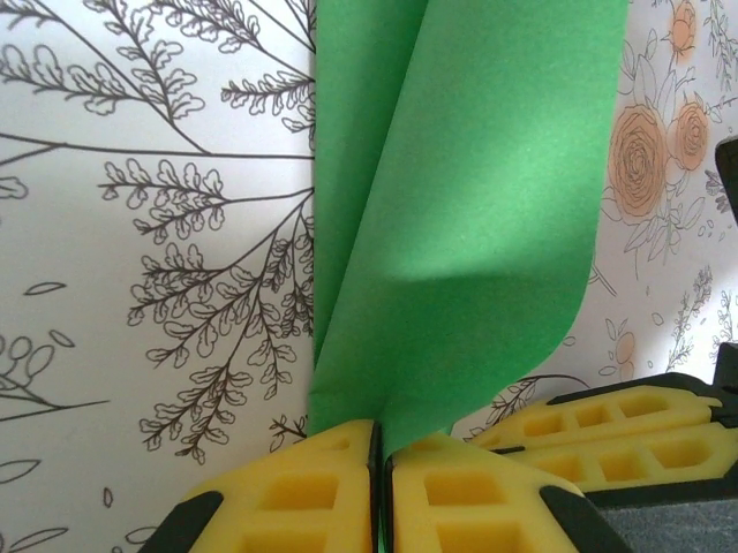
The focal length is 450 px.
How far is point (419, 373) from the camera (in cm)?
8.1
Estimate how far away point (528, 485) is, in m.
0.064
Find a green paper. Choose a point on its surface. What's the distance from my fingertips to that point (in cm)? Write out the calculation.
Where the fingertips would meet: at (381, 441), depth ≈ 9.4 cm
Green paper: at (465, 282), depth ≈ 7.3 cm
Forward = object depth - fingertip depth = 7.3 - 9.4 = -2.1 cm
Right of the fingertips ≈ 1.3 cm
Down from the fingertips ≈ -3.3 cm
Total distance = √(forward² + right² + down²) = √((-2.1)² + 1.3² + (-3.3)²) = 4.1 cm
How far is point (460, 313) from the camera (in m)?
0.074
